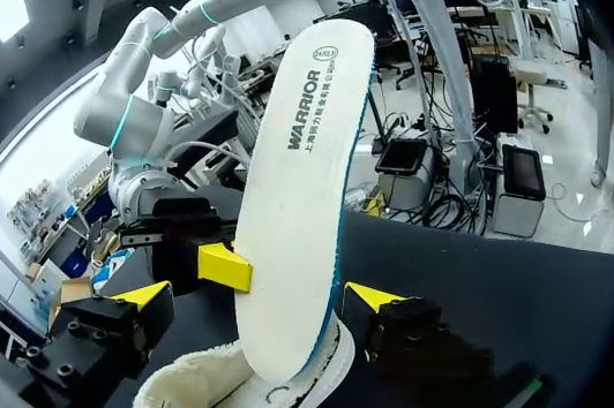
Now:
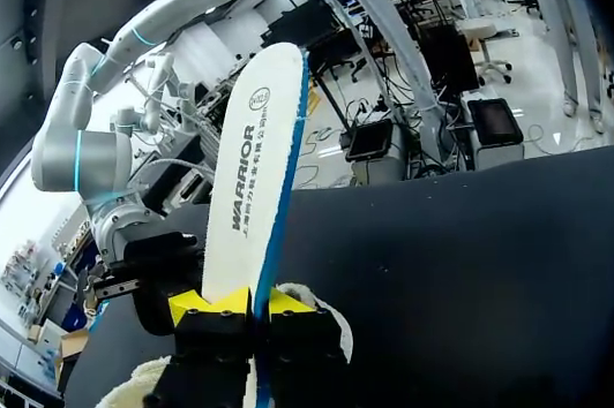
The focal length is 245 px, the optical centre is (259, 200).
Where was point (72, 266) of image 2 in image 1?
[83, 212]
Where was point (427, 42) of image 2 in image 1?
[478, 75]
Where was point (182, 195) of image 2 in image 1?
[207, 164]
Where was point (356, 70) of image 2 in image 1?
[401, 78]
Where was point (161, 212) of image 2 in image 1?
[185, 179]
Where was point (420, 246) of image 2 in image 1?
[423, 290]
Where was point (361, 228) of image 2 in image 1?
[380, 259]
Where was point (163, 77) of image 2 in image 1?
[212, 48]
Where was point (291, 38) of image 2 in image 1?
hidden
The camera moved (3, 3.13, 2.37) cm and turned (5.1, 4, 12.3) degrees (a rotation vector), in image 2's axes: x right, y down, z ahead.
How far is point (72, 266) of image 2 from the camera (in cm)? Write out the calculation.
Match in image 1: (83, 212)
Lens distortion: too large to triangulate
Depth ≈ 315.8 cm
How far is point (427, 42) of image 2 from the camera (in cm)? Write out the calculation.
Match in image 1: (478, 75)
Lens distortion: too large to triangulate
Depth ≈ 80.2 cm
